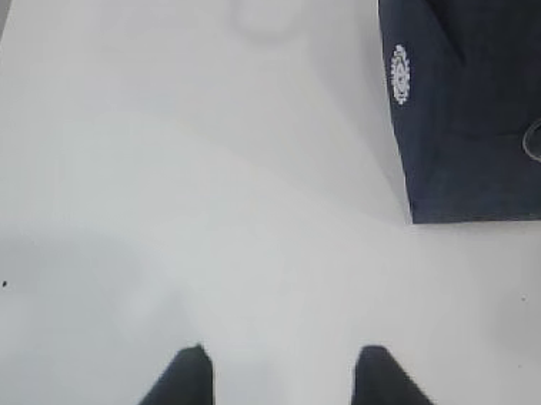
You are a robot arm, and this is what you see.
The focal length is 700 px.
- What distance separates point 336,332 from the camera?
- about 38.2 centimetres
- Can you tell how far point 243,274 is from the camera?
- about 41.0 centimetres
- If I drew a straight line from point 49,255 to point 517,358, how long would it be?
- about 27.6 centimetres
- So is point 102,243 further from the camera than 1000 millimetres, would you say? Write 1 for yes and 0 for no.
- 0
